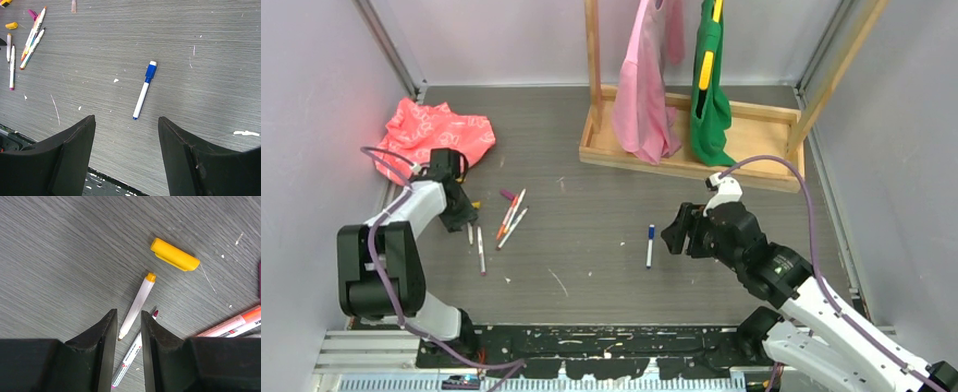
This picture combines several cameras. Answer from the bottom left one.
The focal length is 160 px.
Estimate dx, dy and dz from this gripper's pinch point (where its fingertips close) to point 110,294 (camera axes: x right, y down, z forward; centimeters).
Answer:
(-1.7, -1.7, 0.9)

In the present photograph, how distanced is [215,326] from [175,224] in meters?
0.116

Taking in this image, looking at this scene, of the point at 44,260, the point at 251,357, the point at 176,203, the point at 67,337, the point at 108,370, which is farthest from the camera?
the point at 67,337

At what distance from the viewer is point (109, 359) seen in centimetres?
9.6

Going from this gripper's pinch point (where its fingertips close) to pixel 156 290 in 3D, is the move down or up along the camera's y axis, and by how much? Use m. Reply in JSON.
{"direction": "up", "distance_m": 0.021}

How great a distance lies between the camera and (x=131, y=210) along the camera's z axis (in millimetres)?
124

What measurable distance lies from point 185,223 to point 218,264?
0.048m

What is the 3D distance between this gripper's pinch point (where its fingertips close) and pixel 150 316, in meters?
0.031

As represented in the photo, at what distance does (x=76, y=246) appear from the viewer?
0.138m

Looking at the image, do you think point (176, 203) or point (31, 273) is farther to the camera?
point (31, 273)

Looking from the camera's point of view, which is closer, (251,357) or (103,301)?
(251,357)

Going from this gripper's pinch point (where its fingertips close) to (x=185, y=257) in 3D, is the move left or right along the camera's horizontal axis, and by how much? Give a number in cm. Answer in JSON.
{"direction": "right", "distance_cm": 4.7}

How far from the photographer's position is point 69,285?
15.6cm

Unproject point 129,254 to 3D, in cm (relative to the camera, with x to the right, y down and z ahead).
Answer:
(-0.1, -3.5, 14.0)

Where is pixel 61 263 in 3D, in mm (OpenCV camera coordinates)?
(-63, -29, 145)

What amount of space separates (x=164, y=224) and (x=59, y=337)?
0.165 metres

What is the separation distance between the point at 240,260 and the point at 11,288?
0.219 meters

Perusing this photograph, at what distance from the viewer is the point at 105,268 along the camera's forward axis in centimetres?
14.7

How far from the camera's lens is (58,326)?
180 mm

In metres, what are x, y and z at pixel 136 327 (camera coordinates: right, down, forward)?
(0.006, 0.036, 0.177)

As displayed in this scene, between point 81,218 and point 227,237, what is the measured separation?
121 mm

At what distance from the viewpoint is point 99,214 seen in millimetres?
126

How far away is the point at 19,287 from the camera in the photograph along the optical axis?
15.8cm

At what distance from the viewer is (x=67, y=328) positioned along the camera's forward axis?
0.595 ft

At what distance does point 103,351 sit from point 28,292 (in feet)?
0.420

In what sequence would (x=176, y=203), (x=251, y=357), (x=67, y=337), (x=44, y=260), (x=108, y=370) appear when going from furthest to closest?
(x=67, y=337) → (x=44, y=260) → (x=176, y=203) → (x=108, y=370) → (x=251, y=357)

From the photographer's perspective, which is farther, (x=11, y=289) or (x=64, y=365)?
(x=11, y=289)
